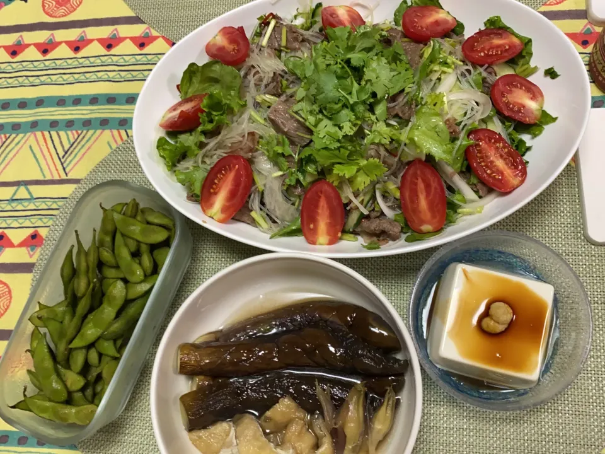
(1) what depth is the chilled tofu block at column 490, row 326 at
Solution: 12.7 in
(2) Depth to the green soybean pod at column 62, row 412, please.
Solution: 13.2 in
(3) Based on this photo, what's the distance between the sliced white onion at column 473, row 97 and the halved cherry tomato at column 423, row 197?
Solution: 2.8 in
